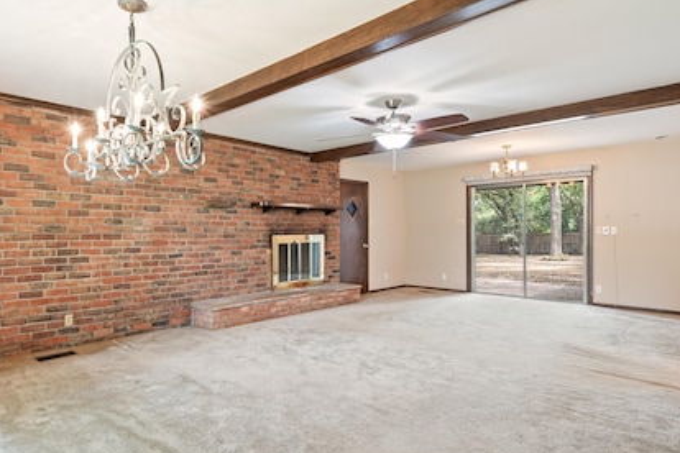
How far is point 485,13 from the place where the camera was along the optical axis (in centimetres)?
250

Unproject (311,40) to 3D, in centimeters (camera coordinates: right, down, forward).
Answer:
(-21, -121, 300)

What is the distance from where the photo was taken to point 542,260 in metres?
10.4

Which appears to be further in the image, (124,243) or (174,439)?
(124,243)

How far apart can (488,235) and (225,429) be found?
7.66m

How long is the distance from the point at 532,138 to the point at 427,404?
4.41 m

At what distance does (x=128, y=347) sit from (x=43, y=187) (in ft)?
5.65

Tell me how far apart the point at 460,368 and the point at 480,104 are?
99.4 inches

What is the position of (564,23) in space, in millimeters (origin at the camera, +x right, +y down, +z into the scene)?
(1312, -1205, 2936)

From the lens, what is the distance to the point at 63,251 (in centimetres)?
412

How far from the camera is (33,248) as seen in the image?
3.92 meters

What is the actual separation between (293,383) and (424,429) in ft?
3.52

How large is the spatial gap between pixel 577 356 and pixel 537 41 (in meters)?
2.69

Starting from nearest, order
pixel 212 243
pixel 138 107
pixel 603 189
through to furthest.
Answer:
pixel 138 107 < pixel 212 243 < pixel 603 189

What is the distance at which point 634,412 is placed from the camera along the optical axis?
2965 millimetres

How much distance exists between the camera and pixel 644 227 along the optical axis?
268 inches

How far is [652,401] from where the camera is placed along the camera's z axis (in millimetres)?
3170

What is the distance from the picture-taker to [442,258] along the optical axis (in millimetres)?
8685

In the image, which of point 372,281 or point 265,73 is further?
point 372,281

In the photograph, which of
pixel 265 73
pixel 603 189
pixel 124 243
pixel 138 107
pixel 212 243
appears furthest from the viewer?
pixel 603 189

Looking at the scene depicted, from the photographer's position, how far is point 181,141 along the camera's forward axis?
249 cm

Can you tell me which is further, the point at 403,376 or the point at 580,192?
the point at 580,192

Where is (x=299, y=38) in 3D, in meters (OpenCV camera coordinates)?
(-0.28, -1.21, 2.97)
